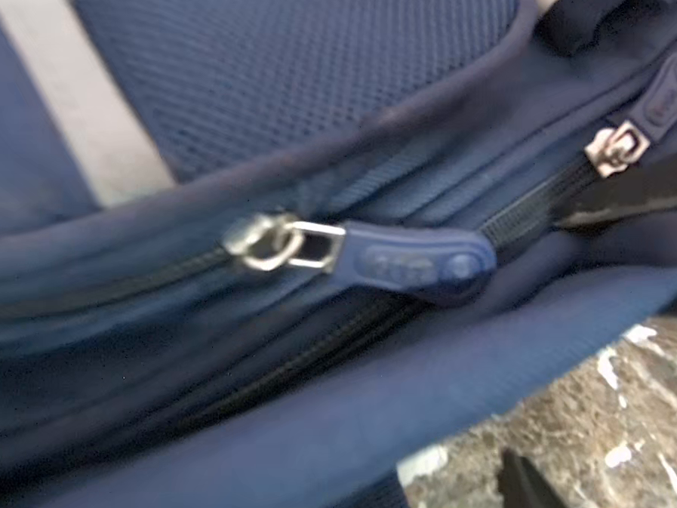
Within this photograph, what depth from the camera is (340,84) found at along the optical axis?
0.08m

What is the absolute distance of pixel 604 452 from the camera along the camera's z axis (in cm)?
14.2

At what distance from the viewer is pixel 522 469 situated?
3.47 inches

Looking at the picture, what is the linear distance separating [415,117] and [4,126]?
0.06m

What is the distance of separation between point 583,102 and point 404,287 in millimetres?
63

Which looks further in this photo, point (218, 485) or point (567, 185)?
point (567, 185)

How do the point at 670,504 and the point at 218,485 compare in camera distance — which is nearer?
the point at 218,485

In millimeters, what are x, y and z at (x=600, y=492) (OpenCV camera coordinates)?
(70, 58, 139)

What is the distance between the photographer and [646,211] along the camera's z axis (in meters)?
0.09

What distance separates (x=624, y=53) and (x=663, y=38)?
1.2 centimetres

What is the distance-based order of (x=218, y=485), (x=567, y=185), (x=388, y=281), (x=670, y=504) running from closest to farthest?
(x=218, y=485), (x=388, y=281), (x=567, y=185), (x=670, y=504)

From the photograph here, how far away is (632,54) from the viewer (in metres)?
0.12

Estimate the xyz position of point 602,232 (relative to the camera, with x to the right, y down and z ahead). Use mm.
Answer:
(52, -4, 97)

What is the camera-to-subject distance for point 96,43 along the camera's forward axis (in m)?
0.07

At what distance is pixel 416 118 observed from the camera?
0.09m

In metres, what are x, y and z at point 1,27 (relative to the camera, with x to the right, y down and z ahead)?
(-0.045, -0.029, 0.067)

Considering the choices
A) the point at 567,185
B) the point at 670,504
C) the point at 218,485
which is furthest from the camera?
the point at 670,504

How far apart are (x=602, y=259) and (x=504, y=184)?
0.02m

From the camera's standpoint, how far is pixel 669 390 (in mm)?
151

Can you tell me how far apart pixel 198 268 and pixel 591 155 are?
0.09 meters

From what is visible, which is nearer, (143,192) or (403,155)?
(143,192)

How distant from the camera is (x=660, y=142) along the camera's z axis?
4.43 inches

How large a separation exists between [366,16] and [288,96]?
0.078ft
